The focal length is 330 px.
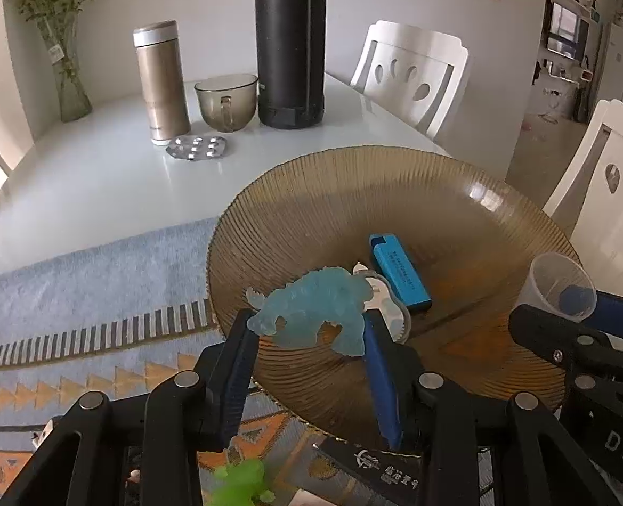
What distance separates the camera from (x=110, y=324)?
0.227 m

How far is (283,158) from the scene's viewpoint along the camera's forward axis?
0.425m

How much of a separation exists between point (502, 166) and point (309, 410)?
172.3 cm

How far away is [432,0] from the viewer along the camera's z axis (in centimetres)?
78.4

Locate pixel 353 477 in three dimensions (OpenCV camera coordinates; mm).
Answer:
(25, 132, 159)

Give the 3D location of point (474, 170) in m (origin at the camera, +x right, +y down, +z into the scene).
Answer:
(0.150, -0.074, 0.269)

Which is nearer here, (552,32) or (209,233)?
(209,233)

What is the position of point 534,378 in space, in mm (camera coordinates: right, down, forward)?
(134, 78, 153)

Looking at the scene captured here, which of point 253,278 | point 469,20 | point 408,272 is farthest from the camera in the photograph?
point 469,20

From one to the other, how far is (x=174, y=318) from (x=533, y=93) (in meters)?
4.122

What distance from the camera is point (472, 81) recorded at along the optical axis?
3.445 feet

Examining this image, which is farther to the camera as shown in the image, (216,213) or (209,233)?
(216,213)

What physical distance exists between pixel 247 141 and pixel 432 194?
0.972 feet

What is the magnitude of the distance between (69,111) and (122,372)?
2.499 feet

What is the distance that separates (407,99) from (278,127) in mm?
336

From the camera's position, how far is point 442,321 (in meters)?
0.239

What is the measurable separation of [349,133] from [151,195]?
12.30 inches

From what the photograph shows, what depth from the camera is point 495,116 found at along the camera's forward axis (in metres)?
1.212

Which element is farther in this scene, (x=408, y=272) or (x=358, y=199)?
(x=358, y=199)

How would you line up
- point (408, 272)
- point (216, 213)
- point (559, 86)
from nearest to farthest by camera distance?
point (408, 272)
point (216, 213)
point (559, 86)

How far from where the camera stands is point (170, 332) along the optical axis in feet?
0.747

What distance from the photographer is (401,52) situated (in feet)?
2.122

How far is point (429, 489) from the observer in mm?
46
